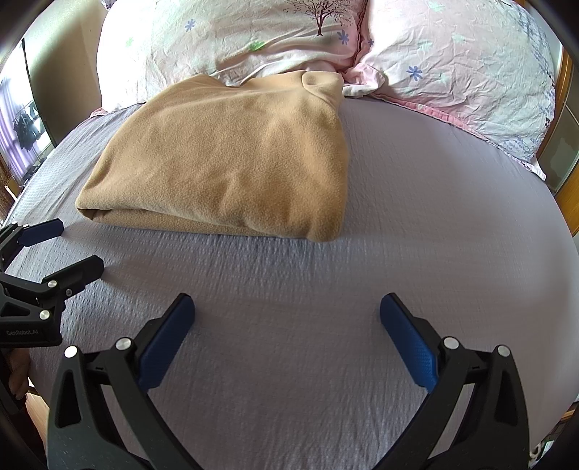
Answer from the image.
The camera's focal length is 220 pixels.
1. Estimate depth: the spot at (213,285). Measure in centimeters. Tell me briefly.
Somewhere near 11.7 centimetres.
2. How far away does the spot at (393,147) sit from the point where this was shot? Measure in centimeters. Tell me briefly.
The spot at (393,147) sits about 19.5 centimetres away.
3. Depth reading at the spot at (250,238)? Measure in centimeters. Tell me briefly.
Close to 13.5 centimetres.
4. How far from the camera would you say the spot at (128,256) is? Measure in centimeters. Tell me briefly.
The depth is 12.6 centimetres.
